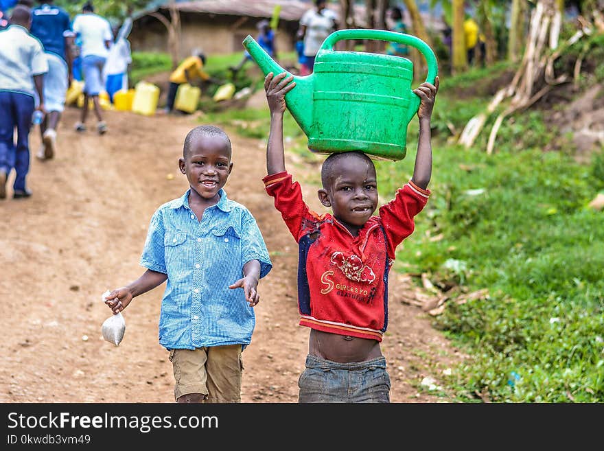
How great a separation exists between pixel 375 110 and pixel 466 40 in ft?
37.1

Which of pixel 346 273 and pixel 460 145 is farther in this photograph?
pixel 460 145

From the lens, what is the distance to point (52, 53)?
769 centimetres

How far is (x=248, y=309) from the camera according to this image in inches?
113

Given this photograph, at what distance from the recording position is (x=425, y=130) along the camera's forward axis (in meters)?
2.71

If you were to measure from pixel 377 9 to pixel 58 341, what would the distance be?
7.28 m

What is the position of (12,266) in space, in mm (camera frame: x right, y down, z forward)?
(-2057, 287, 5359)

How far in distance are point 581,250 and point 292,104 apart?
3.36m

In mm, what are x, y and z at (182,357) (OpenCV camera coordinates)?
(-439, 488, 2783)

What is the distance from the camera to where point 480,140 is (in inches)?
342

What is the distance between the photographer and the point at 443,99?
10125 millimetres

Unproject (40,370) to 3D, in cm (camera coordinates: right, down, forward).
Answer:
(-137, 76, 395)

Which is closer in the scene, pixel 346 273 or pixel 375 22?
pixel 346 273

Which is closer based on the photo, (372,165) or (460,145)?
(372,165)

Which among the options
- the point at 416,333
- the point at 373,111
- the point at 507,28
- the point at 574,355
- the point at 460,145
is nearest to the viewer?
the point at 373,111

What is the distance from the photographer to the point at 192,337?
2.75 metres

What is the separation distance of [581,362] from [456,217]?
2.54 meters

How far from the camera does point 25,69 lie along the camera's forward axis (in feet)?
20.8

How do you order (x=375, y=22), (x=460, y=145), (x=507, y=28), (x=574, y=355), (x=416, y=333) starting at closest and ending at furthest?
1. (x=574, y=355)
2. (x=416, y=333)
3. (x=460, y=145)
4. (x=375, y=22)
5. (x=507, y=28)

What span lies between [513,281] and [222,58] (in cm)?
1584

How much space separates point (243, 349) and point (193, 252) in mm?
428

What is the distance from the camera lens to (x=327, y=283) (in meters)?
2.64

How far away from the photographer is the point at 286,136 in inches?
383
